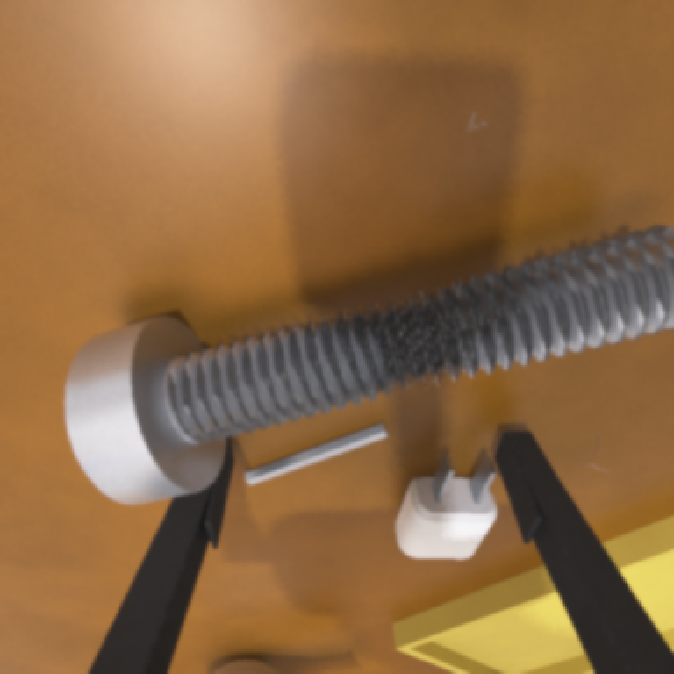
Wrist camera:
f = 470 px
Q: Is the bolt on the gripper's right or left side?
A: left
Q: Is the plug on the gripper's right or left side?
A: right
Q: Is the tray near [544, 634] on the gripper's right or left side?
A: right
